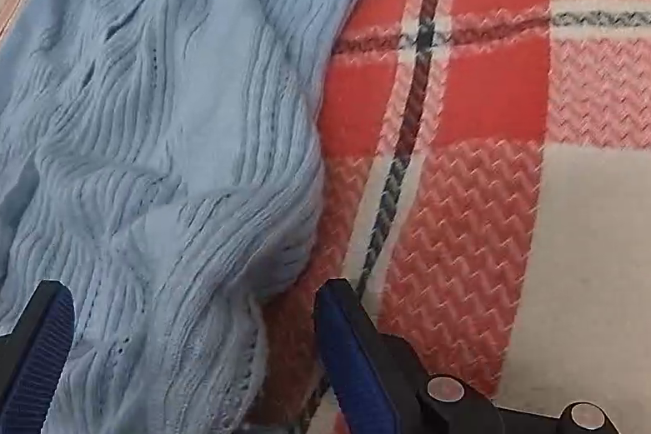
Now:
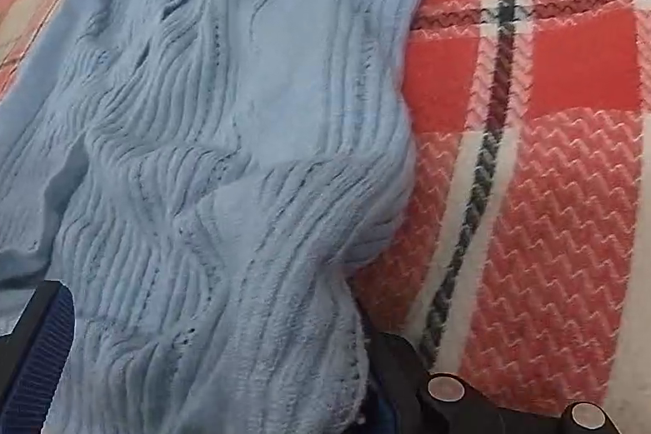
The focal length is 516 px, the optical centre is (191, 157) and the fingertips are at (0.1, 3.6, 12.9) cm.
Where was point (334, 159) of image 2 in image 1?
[243, 189]
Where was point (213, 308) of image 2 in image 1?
[144, 320]
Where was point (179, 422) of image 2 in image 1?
[115, 424]
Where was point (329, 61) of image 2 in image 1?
[248, 90]
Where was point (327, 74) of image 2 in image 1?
[245, 103]
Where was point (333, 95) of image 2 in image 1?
[250, 124]
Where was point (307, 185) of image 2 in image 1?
[214, 216]
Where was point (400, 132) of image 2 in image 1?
[307, 161]
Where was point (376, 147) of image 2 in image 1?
[285, 175]
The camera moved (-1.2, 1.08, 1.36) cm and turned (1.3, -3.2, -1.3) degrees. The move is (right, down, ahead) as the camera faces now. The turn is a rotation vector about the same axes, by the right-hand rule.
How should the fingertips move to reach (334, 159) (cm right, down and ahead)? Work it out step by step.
In image 1: (243, 189)
Lens distortion: small
Corrected for the turn = (243, 189) rotated by (-1.3, 3.2, 1.3) degrees = (272, 203)
Shift in x = 272 - 334 = -62 px
Pixels from centre = 272 - 191 = 81 px
Depth = (focal length · move right - pixels from centre · move ahead) / shift = (516 · (-1.2) - 81 · 1.36) / (-62) = (-619.2 - 110.16) / (-62) = -729.36 / (-62) = 11.8 cm
Right of the camera = (x - centre x) · depth / focal length = (334 - 191) · 11.8 / 516 = 3.3 cm
Down from the camera = (y - centre y) · depth / focal length = (159 - 157) · 11.8 / 516 = 0.0 cm
Offset = (right, down, depth) - fingertips = (3.3, 0.0, 11.8) - (0.1, 3.6, 12.9) = (3.2, -3.6, -1.1) cm
Is that point where the fingertips would close? no
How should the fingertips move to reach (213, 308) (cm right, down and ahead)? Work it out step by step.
In image 1: (144, 320)
Lens distortion: small
Corrected for the turn = (144, 320) rotated by (-1.3, 3.2, 1.3) degrees = (169, 332)
Shift in x = 169 - 213 = -44 px
Pixels from centre = 169 - 191 = -22 px
Depth = (focal length · move right - pixels from centre · move ahead) / shift = (516 · (-1.2) - (-22) · 1.36) / (-44) = (-619.2 - (-29.92)) / (-44) = -589.28 / (-44) = 13.4 cm
Right of the camera = (x - centre x) · depth / focal length = (213 - 191) · 13.4 / 516 = 0.6 cm
Down from the camera = (y - centre y) · depth / focal length = (308 - 157) · 13.4 / 516 = 3.9 cm
Offset = (right, down, depth) - fingertips = (0.6, 3.9, 13.4) - (0.1, 3.6, 12.9) = (0.5, 0.3, 0.5) cm
Is that point where the fingertips would close? yes
